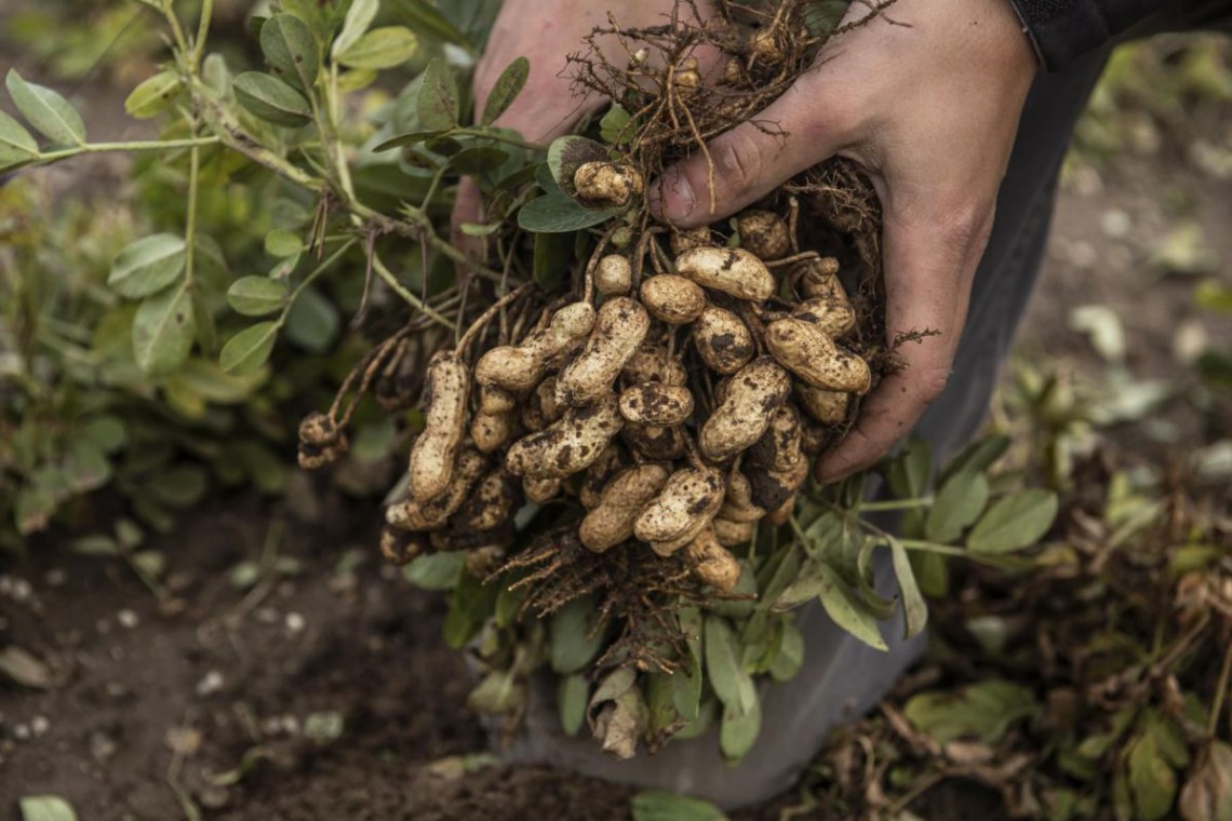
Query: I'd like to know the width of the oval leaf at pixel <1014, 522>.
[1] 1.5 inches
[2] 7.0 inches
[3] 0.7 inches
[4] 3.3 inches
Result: [3] 0.7 inches
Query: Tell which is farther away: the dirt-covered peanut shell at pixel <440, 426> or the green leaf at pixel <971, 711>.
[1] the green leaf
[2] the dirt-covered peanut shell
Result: [1] the green leaf
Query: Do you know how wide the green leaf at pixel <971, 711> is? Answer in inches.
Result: 0.7 inches.
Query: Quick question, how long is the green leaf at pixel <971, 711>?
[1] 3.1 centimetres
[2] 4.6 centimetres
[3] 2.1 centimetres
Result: [2] 4.6 centimetres
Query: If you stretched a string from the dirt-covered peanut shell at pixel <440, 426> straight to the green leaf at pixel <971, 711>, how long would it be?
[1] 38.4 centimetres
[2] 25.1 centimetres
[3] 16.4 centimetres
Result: [2] 25.1 centimetres
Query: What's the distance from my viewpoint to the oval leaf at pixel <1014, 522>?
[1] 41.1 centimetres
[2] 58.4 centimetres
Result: [2] 58.4 centimetres
